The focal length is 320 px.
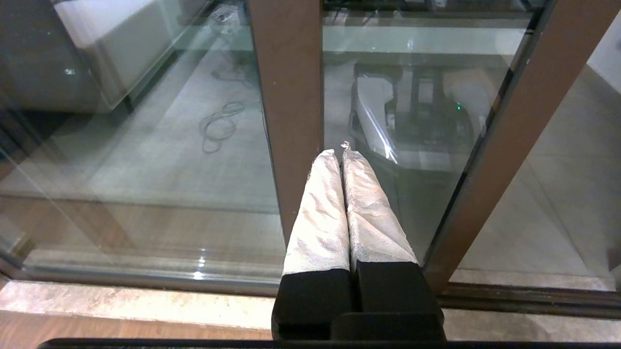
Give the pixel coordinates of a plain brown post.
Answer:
(286, 96)

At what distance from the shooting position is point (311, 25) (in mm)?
303
